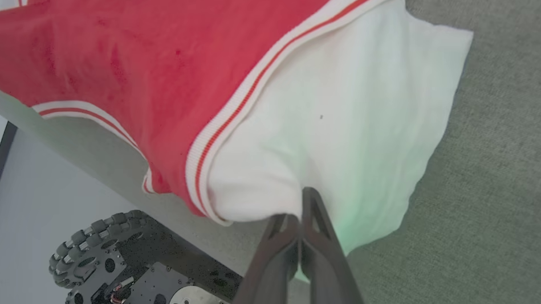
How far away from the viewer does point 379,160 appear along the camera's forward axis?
0.123 m

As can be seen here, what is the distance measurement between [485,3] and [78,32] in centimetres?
26.4

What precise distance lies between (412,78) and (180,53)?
0.453 ft

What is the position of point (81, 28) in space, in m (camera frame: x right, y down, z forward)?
(-0.140, -0.092, 0.217)

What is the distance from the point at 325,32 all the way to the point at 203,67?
0.076 meters

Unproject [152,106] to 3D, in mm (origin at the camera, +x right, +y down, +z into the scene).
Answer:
(-72, -28, 179)

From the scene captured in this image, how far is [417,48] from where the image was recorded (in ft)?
0.416

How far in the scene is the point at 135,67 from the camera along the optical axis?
0.191m

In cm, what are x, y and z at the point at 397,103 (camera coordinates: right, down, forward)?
(5.7, -2.2, 12.3)

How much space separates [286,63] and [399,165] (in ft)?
0.238

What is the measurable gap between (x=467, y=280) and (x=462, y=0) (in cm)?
14.0

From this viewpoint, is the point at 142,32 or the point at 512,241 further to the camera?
the point at 142,32

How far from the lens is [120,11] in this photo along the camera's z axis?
0.713ft

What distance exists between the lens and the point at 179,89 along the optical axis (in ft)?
0.567

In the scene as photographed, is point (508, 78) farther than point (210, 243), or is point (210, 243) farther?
point (210, 243)

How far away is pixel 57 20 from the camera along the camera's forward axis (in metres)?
0.227

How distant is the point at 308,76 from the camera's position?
13.1 cm

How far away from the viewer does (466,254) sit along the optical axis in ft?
0.429

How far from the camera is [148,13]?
0.205 meters

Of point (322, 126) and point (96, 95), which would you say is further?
point (96, 95)

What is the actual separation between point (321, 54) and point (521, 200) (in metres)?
0.116
